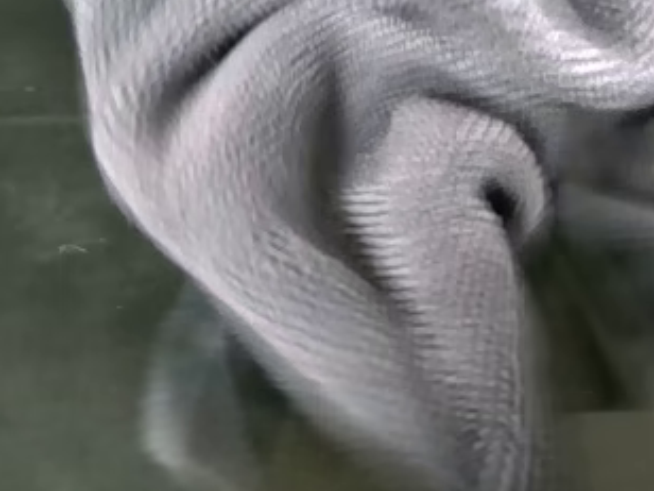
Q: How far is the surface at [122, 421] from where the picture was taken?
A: 0.110 m
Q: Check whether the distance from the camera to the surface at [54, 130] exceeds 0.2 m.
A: no
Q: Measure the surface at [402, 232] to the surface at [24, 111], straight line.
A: 0.057 m
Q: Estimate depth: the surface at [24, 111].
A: 0.099 m
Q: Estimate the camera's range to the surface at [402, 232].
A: 0.084 m
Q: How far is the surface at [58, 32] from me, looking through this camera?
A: 0.098 m
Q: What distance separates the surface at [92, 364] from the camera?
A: 0.108 m
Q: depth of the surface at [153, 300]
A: 0.107 m
